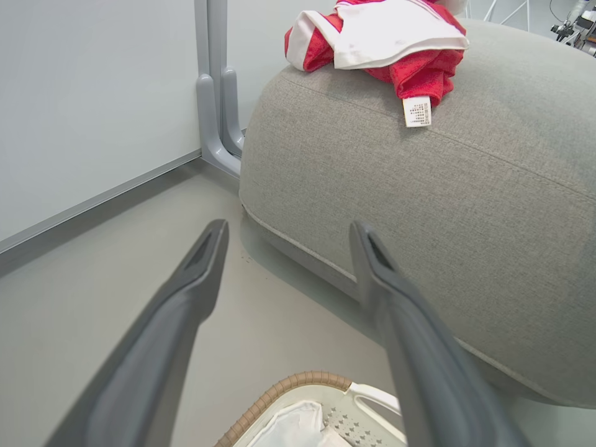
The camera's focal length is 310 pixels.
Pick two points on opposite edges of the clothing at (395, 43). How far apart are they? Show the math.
Physical size ≈ 17.6 cm
Edges: (298, 16), (459, 62)
Size in the image = sqrt((459 - 298)^2 + (62 - 16)^2) = 167 px
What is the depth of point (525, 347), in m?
0.31
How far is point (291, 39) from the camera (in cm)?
34.8
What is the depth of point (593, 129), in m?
0.28
